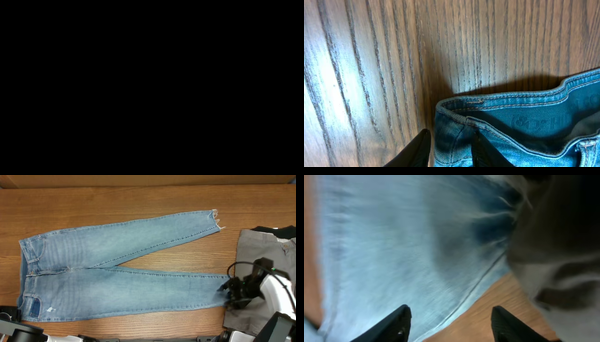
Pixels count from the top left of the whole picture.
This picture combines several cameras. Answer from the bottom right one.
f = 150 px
To land the fingertips on the grey cloth at column 563, row 258, translate the gripper 7 centimetres to the right, 3 centimetres up and 1 centimetre forward.
